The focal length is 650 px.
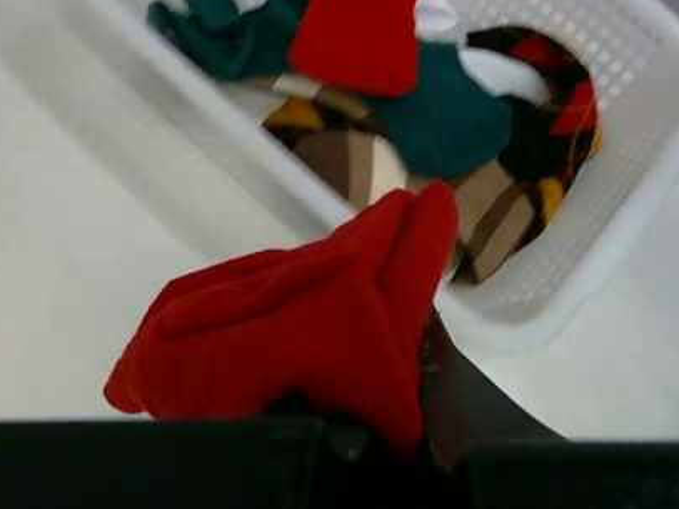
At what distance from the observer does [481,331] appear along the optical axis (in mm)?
297

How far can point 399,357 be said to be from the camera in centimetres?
9.2

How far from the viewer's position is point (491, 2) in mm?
459

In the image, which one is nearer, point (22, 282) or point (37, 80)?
point (22, 282)

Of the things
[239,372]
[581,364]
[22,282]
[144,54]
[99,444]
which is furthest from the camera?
[581,364]

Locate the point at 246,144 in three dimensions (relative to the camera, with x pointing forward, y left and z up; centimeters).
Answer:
(31.6, 4.4, 5.3)

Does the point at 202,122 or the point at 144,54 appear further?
the point at 202,122

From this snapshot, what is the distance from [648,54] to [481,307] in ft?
0.690

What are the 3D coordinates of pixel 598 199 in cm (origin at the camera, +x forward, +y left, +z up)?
(37.6, -15.4, 3.3)

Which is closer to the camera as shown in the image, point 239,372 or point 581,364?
point 239,372

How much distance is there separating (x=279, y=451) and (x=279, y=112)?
0.382 m

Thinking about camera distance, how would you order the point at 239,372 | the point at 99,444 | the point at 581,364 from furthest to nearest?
the point at 581,364, the point at 239,372, the point at 99,444

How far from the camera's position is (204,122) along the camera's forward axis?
43.1cm

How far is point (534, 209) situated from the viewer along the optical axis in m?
0.396

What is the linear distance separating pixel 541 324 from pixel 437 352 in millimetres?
213

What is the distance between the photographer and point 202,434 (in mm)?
36

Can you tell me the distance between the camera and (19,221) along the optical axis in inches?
15.30

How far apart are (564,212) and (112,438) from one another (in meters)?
0.395

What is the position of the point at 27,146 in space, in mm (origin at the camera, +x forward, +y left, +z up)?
(406, 187, 66)

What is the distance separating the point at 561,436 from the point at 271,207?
0.389 metres

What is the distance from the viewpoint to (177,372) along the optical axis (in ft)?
0.330

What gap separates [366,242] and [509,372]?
0.319 m

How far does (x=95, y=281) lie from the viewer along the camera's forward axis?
1.256ft
